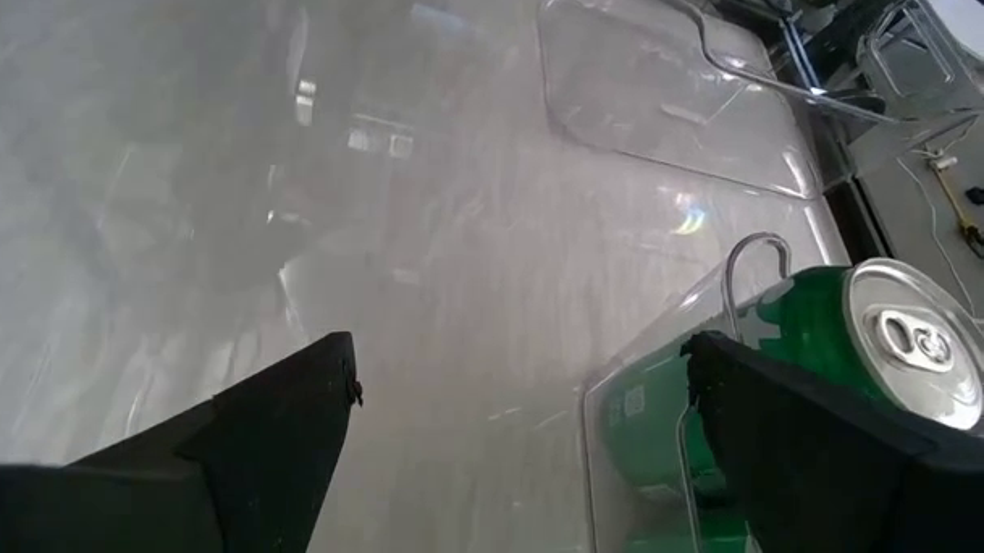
By how much should the gripper move forward to bring its tips level with the green can near x=855, y=374? Roughly is fine. Reply in plain English.
Answer:
0.02 metres from the fingertips.
If the end effector should aim straight at the green can near x=855, y=374, what in-plane move is needed? Roughly is fine. Reply in plain English.
Answer:
0.09 metres right and 0.02 metres down, then it's aligned.
